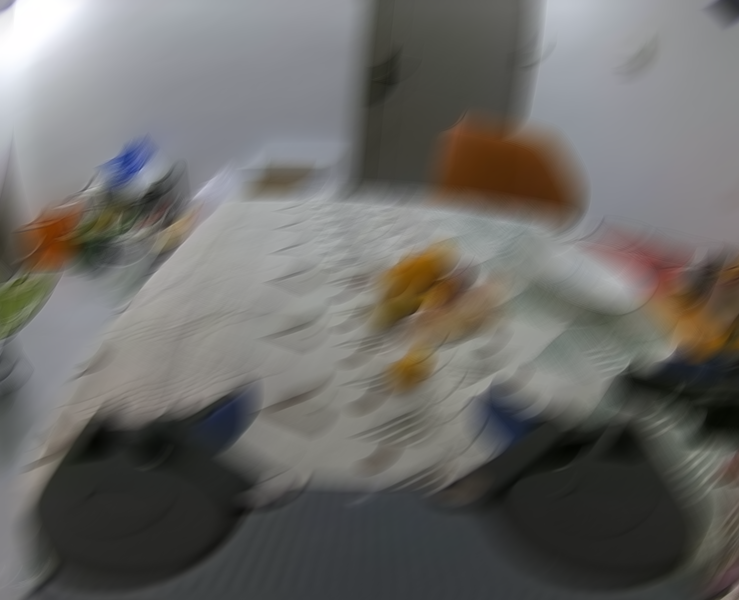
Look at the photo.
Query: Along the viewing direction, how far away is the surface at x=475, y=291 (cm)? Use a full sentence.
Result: Judging by eye, the surface at x=475, y=291 is 34.3 centimetres from the camera.
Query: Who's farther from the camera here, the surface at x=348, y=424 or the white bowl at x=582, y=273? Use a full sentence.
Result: Checking the surface at x=348, y=424 against the white bowl at x=582, y=273, the farther from the camera turns out to be the white bowl at x=582, y=273.
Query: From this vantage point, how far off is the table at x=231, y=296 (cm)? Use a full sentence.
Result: Judging by eye, the table at x=231, y=296 is 32.8 centimetres from the camera.
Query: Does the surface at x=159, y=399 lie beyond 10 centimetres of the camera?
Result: Yep
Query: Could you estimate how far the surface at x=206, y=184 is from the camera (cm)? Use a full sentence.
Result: The surface at x=206, y=184 lies at roughly 149.1 centimetres from the camera.
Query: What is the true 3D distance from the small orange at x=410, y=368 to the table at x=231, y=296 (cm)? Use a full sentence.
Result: A string stretched from the small orange at x=410, y=368 to the table at x=231, y=296 would measure 19.3 centimetres.
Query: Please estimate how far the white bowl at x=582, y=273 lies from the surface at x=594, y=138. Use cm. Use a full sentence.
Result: From the white bowl at x=582, y=273 to the surface at x=594, y=138 it is 105.7 centimetres.
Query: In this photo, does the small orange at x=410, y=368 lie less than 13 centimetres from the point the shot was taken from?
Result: Nope
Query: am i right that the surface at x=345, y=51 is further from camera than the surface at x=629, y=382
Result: Yep
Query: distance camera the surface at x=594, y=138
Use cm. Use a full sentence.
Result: From where the picture was taken, the surface at x=594, y=138 is about 103.9 centimetres away.
